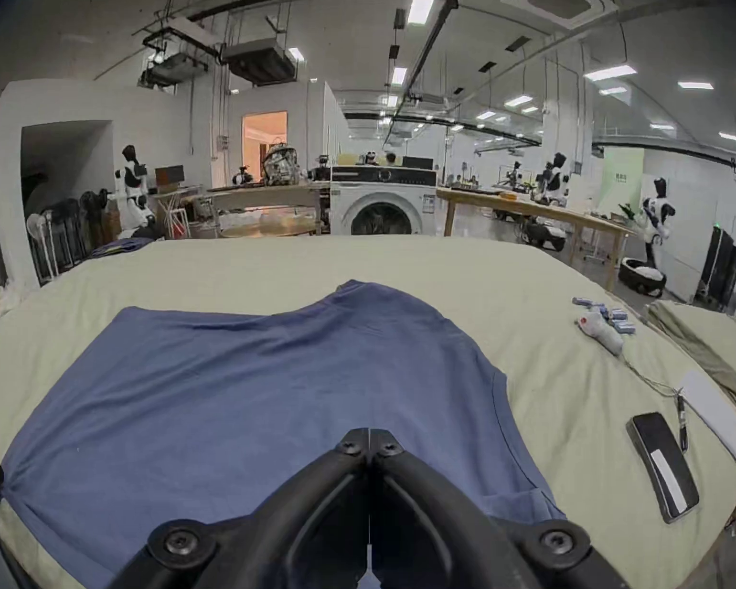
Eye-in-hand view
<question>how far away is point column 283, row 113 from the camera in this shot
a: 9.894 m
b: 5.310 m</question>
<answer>b</answer>
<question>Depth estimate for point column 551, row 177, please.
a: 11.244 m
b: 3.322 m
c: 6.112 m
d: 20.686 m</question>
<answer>b</answer>
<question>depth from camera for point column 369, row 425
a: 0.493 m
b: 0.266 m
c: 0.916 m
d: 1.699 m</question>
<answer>b</answer>
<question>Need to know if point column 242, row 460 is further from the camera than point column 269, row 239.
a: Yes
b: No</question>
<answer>b</answer>
